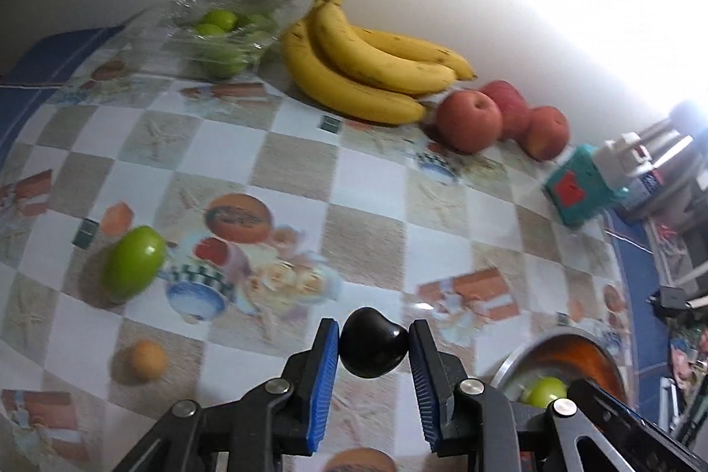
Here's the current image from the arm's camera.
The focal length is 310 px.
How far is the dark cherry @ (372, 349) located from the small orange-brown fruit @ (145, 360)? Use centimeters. As the crow flies, the dark cherry @ (372, 349) to the small orange-brown fruit @ (145, 360) is 13.8 cm.
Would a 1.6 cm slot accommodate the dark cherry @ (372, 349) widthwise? no
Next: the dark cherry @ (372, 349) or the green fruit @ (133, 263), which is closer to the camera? Of the dark cherry @ (372, 349) and the green fruit @ (133, 263), the one in front from the camera's view is the dark cherry.
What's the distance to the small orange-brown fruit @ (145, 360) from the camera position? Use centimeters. The small orange-brown fruit @ (145, 360) is at a depth of 14.1 cm.
